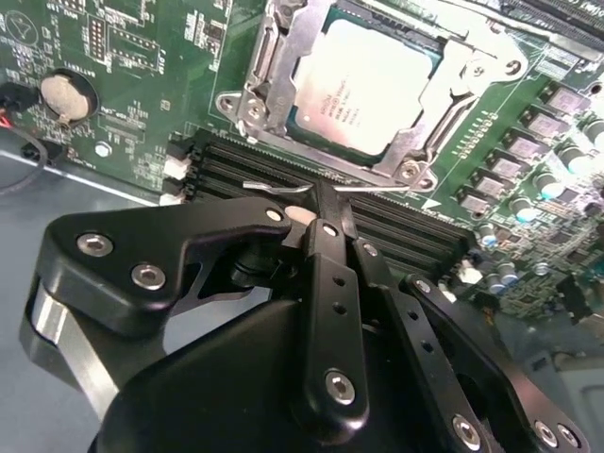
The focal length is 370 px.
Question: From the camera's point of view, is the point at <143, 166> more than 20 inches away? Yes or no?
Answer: no

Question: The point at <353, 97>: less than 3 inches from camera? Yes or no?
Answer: no

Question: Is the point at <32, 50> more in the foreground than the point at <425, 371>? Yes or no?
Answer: no

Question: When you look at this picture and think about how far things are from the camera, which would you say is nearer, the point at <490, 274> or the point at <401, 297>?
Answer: the point at <401, 297>

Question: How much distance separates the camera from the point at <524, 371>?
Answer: around 7.6 inches

